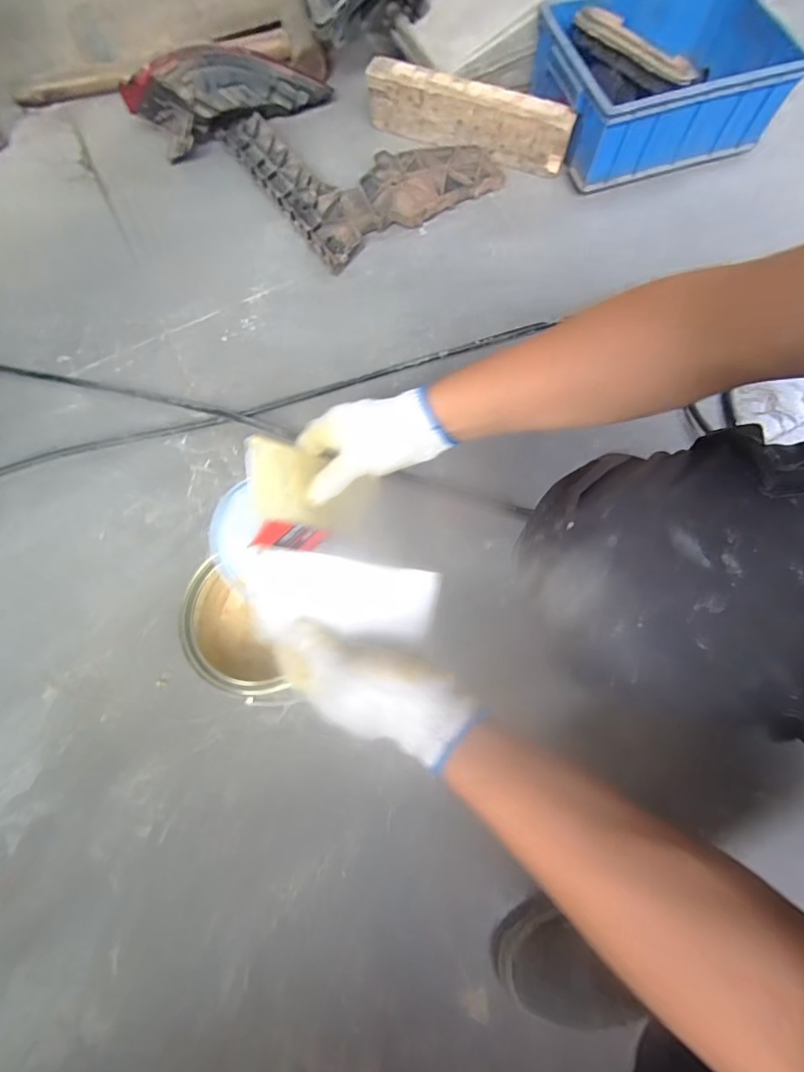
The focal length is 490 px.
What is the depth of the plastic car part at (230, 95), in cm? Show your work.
Endpoints: (168, 154), (332, 89)
True span: about 31.9 cm
Apparent span = sqrt((332 - 168)^2 + (154 - 89)^2) = 176 px
Depth = focal length * true span / apparent span = 490 * 31.9 / 176 = 88.8 cm
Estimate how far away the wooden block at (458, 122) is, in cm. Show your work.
Endpoints: (367, 91), (568, 144)
True span: about 36.5 cm
Apparent span = sqrt((568 - 367)^2 + (144 - 91)^2) = 208 px
Depth = focal length * true span / apparent span = 490 * 36.5 / 208 = 86.0 cm
